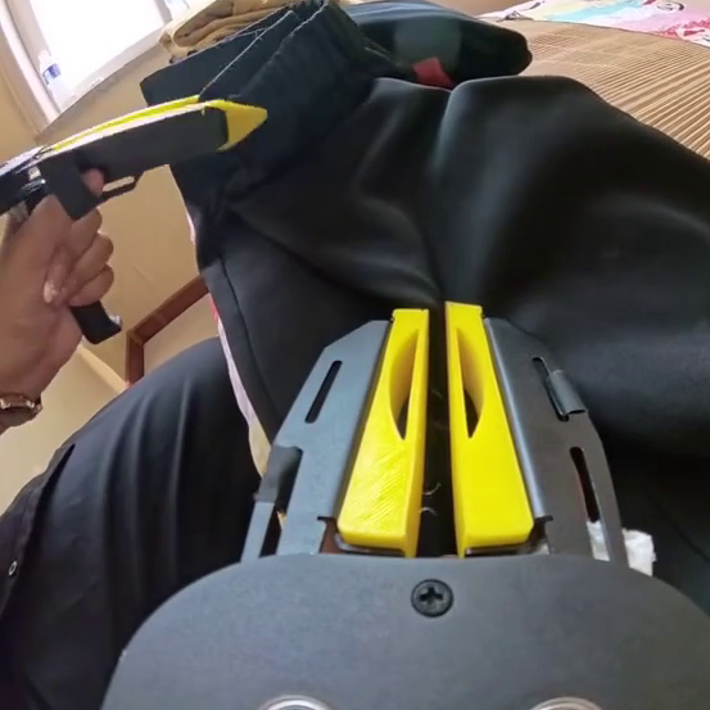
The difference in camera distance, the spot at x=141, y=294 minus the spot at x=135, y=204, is 0.3 metres.
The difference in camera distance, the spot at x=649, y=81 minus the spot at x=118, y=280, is -1.3 metres.
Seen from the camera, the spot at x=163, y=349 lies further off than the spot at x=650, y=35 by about 1.4 metres.
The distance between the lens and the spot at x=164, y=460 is 0.3 metres.
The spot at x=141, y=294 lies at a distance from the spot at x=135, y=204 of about 0.5 metres.
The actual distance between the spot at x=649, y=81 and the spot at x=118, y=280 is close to 2.1 metres.
